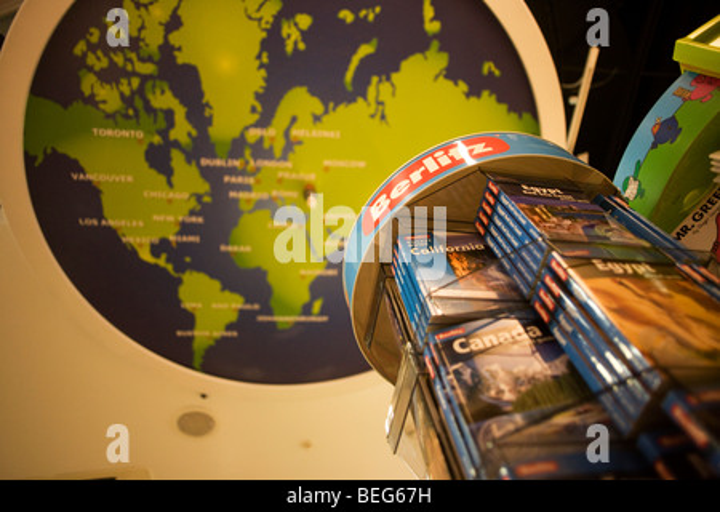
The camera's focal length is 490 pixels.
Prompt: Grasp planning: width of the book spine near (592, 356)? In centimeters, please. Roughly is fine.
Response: 1 centimeter

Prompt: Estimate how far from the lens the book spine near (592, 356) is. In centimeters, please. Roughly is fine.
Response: 36 centimeters

